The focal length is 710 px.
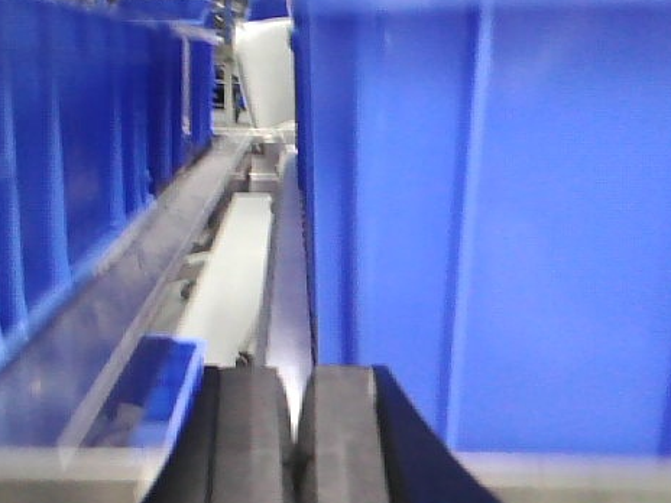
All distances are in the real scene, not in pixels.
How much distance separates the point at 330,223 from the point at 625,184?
86 millimetres

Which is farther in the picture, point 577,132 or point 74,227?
point 74,227

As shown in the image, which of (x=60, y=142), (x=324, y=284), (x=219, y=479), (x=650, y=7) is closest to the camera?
(x=219, y=479)

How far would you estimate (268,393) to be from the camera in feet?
0.324

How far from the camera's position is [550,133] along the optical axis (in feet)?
0.641

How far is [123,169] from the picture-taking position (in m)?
0.515

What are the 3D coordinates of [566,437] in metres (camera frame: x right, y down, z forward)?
(0.075, 0.061, 0.243)

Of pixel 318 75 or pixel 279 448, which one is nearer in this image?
pixel 279 448

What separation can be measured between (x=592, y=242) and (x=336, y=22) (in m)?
0.100

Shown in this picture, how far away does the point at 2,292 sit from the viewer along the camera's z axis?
297 millimetres

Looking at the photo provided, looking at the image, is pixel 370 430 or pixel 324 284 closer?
pixel 370 430

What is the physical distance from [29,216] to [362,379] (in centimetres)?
26.6

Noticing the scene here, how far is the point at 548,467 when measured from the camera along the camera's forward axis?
237mm

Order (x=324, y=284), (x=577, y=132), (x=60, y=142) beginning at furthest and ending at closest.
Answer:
(x=60, y=142) → (x=324, y=284) → (x=577, y=132)

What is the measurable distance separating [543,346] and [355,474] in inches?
6.25

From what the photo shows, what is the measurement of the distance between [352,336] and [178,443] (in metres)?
0.150

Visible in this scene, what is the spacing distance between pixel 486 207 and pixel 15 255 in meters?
0.205

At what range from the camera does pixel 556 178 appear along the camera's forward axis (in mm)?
205

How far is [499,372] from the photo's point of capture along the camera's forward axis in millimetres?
236

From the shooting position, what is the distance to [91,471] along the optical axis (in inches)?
8.65

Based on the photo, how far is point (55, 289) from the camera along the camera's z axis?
353 millimetres

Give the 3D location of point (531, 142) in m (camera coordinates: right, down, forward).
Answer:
(0.053, -0.030, 0.197)

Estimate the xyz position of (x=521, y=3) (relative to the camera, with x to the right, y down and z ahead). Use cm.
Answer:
(4.4, -5.9, 17.2)
